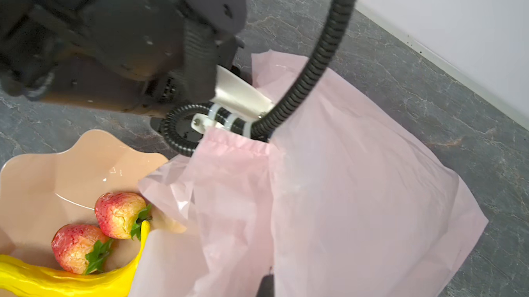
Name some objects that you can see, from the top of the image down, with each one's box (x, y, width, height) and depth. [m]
- red strawberry: [95, 192, 56, 47]; 0.302 m
- red strawberry: [51, 224, 61, 50]; 0.295 m

